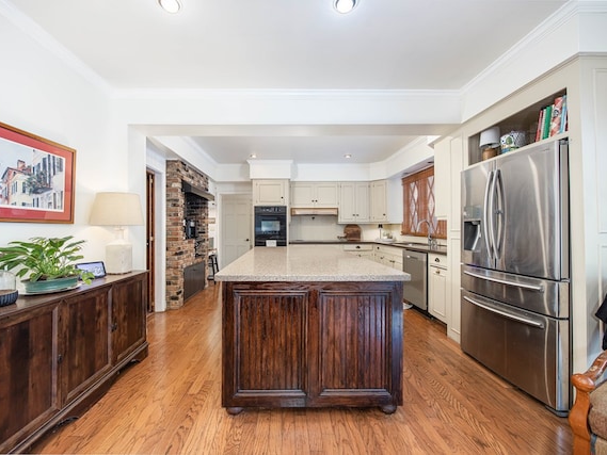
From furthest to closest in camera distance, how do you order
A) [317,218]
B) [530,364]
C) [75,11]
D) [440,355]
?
1. [317,218]
2. [440,355]
3. [530,364]
4. [75,11]

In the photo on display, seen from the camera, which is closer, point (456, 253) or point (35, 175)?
point (35, 175)

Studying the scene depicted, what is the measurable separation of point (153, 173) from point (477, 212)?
386 cm

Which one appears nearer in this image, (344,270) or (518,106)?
(344,270)

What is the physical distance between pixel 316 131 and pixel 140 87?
5.77 feet

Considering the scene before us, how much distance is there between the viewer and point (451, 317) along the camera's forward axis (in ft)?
10.0

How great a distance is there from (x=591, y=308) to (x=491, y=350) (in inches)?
30.7

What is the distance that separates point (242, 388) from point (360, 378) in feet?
2.41

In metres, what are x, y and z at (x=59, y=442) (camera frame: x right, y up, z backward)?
(-1.33, -1.17, -1.43)

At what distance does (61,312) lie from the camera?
1.51m

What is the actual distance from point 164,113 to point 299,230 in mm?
3940

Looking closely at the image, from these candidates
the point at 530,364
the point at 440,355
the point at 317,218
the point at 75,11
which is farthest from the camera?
the point at 317,218

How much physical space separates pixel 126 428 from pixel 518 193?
9.69ft

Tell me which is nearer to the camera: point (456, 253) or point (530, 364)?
point (530, 364)

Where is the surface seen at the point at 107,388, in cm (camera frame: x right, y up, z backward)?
(-142, -116, -192)

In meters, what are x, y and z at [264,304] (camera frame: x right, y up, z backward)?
(-0.25, -0.48, -1.71)

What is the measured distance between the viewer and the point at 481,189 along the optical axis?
7.86 feet

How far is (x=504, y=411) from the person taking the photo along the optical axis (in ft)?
6.02

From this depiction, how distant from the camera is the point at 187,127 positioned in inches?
107

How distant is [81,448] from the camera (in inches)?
55.3

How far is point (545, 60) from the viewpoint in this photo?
194 cm

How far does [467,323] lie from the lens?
2.59 meters

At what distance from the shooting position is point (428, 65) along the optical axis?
2.35m
